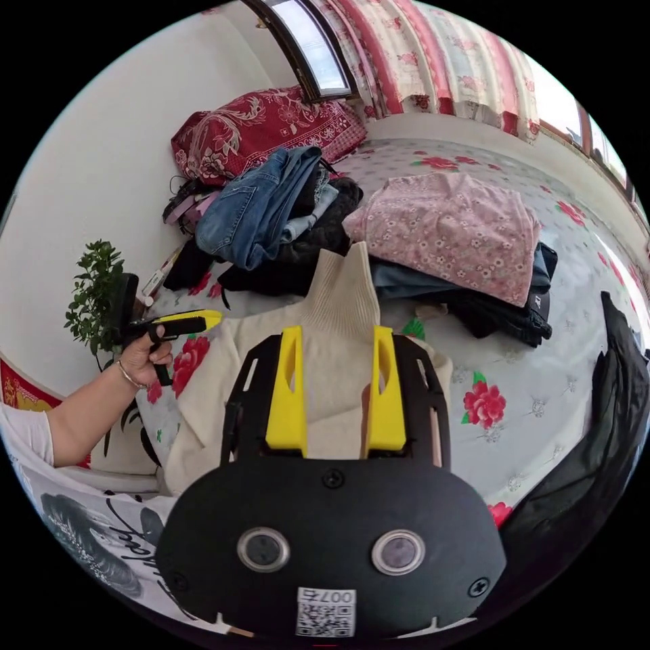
Along the camera's viewing axis, the surface at (x=323, y=446) is 27.5 centimetres out.
From the camera's viewpoint, the farther of the surface at (x=455, y=401) and the surface at (x=356, y=164) is the surface at (x=356, y=164).
Measured from the camera, the surface at (x=457, y=283) sits behind the surface at (x=334, y=504) by 18.5 centimetres.
The surface at (x=292, y=282) sits deeper in the scene than the surface at (x=384, y=198), by 12.6 centimetres.
Taking depth into account, the surface at (x=292, y=282) and the surface at (x=356, y=164) are 86.5 centimetres apart.
Straight-line distance, the surface at (x=457, y=283) to the surface at (x=455, y=401): 18.3 centimetres.
